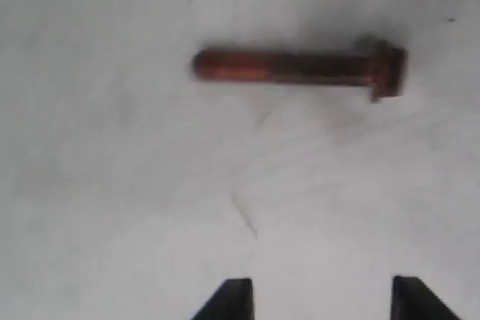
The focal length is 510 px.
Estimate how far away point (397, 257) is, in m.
0.219
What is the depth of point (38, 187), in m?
0.230
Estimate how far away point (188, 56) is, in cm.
19.3
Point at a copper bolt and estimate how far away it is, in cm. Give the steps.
Location: (298, 64)
Endpoints: (200, 78), (404, 70)
Apparent span = sqrt((404 - 200)^2 + (78 - 70)^2) = 204 px
True span ≈ 7.6 cm
Depth = focal length * true span / apparent span = 510 * 7.6 / 204 = 19.0 cm
